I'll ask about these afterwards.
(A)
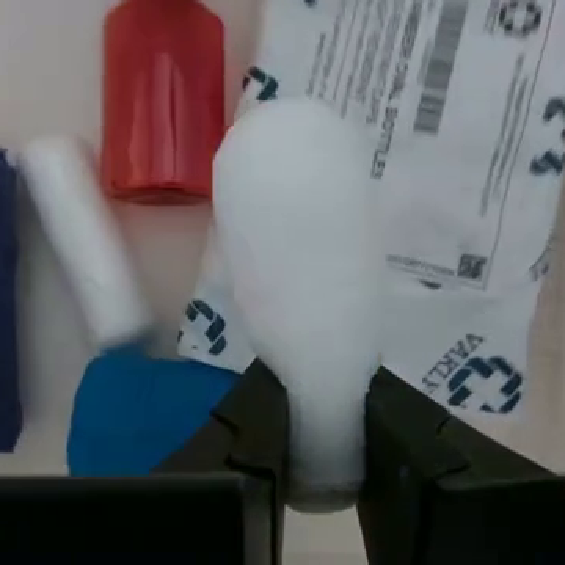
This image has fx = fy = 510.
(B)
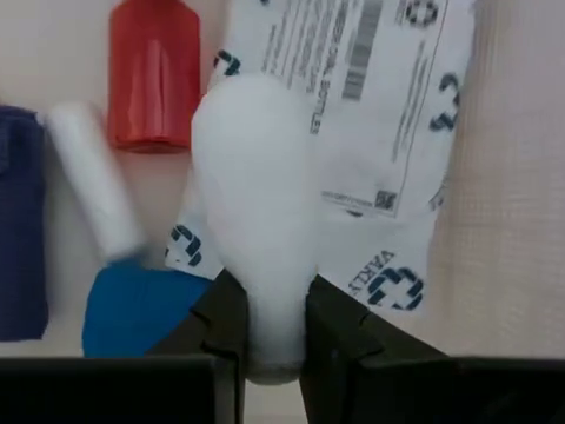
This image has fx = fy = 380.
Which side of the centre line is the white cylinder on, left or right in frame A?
left
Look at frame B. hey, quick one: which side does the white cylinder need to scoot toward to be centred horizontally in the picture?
right
